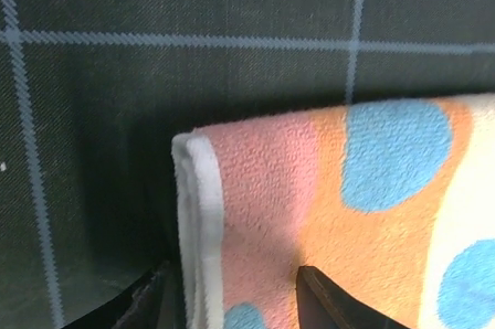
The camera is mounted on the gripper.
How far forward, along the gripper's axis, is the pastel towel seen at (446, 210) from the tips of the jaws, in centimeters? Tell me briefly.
Looks like 2.6 centimetres.
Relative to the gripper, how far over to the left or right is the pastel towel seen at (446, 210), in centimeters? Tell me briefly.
8.0 centimetres to the right.
